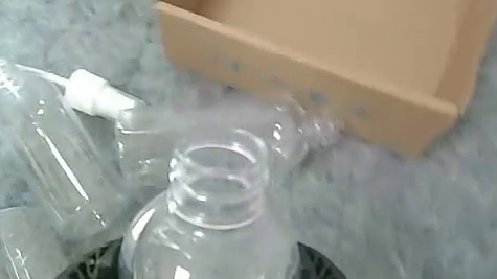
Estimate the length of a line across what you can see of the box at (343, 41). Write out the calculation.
True size ≈ 17.3 cm
Opposite edges: (163, 41), (487, 41)
Apparent size = 487 - 163 = 324 px
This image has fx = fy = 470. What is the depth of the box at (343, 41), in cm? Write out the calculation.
Distance = focal length × true size / apparent size = 470 × 17.3 / 324 = 25.1 cm
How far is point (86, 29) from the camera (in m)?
0.324
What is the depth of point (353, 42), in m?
0.303
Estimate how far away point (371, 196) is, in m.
0.271
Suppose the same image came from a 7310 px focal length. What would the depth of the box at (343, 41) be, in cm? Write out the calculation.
Distance = focal length × true size / apparent size = 7310 × 17.3 / 324 = 390.3 cm
